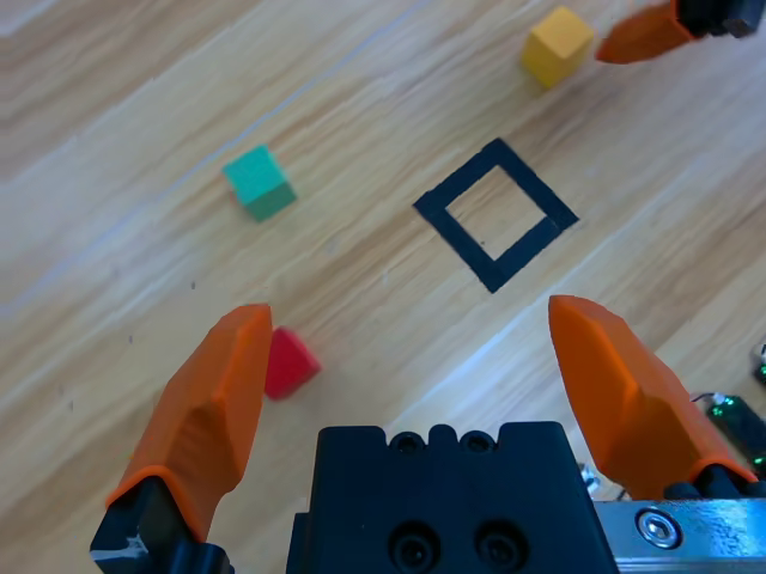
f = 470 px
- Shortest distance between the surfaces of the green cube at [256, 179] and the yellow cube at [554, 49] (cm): 23.7
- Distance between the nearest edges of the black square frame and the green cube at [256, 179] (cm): 10.2
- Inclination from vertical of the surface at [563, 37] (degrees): 89
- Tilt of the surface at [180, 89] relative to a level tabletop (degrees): 0
